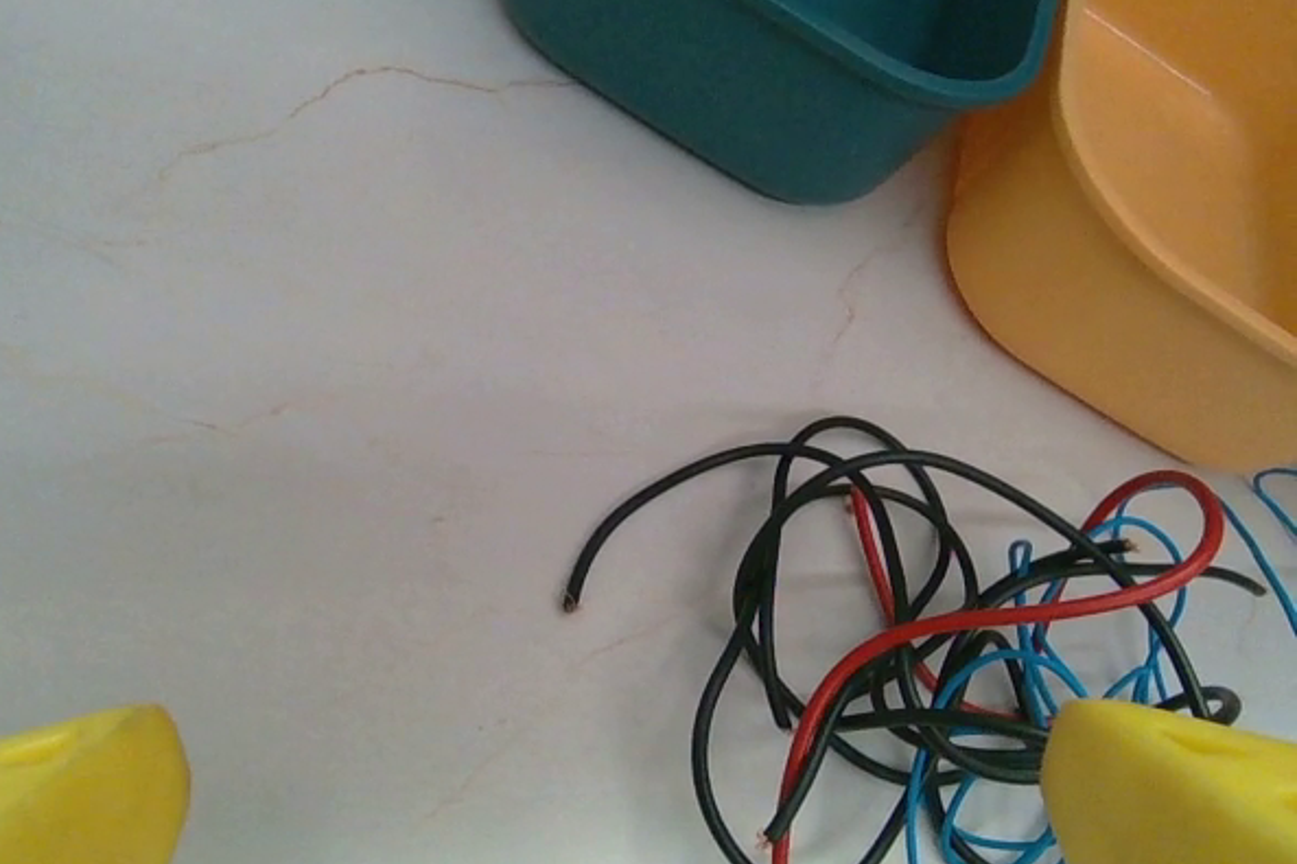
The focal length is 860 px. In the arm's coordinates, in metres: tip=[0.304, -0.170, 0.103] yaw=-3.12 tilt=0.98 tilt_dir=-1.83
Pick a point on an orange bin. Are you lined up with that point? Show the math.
Orange bin: pixel (1123, 232)
Going straight down, the gripper lands at: (440, 804)
Offset right in the image ≈ 0.151 m
Offset up in the image ≈ 0.132 m
Image right, in the arm's axes = (cos(yaw), sin(yaw)) = (cos(-3.12), sin(-3.12)) = (-1.000, -0.022)
Image up, in the arm's axes = (-sin(yaw), cos(yaw)) = (0.022, -1.000)
Move = offset right × image right + offset up × image up = 0.151 × (-1.000, -0.022) + 0.132 × (0.022, -1.000) = (-0.148, -0.135) m
New position = tip + move = (0.304, -0.170) + (-0.148, -0.135) = (0.156, -0.305) m
Distance to move = √((-0.148)² + (-0.135)²) = 0.200 m
Lined up (within 0.02 m)? 0.200 ≥ 0.02, so no
